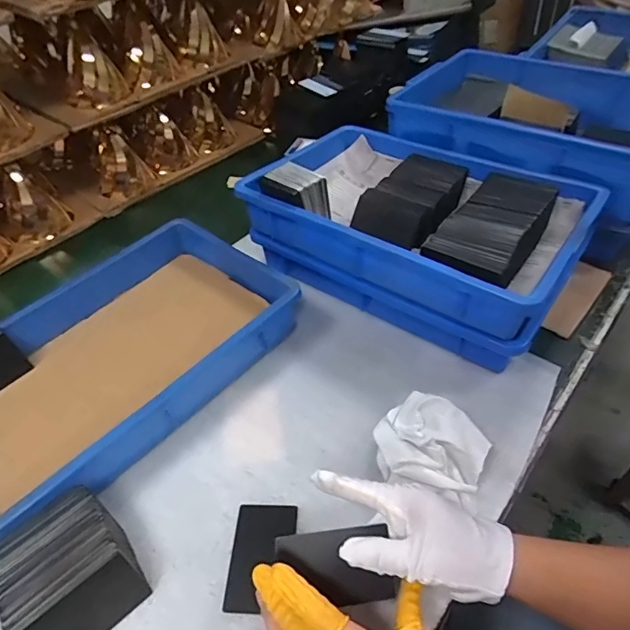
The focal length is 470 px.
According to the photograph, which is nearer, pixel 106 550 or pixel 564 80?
pixel 106 550

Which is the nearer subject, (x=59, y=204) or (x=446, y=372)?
(x=446, y=372)

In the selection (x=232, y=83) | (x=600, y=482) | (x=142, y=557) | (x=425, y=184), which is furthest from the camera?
(x=600, y=482)

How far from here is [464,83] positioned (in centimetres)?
73.3

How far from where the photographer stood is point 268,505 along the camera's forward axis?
1.391 ft

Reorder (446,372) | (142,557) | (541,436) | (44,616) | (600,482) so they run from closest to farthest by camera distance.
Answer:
(44,616) → (142,557) → (541,436) → (446,372) → (600,482)

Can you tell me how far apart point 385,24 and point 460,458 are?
0.874 m

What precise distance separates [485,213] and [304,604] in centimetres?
42.6

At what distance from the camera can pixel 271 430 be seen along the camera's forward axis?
0.476 m

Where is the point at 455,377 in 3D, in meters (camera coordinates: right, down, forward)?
(0.150, 0.066, 0.500)

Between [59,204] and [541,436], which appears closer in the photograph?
[541,436]

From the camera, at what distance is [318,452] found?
45.4cm

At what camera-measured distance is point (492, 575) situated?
331 millimetres

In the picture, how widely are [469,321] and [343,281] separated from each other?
0.510ft

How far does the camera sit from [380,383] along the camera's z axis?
19.77 inches

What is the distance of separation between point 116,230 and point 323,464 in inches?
20.83

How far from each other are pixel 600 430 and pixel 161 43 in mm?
1302

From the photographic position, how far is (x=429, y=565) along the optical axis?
32.7cm

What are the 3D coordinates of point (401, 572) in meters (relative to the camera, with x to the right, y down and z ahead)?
(0.061, 0.181, 0.331)

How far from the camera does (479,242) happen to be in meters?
0.480

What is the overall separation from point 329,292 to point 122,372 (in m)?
0.257

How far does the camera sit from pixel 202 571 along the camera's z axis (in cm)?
39.1

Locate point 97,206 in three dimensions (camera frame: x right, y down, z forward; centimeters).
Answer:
(-35.4, -17.6, 77.6)
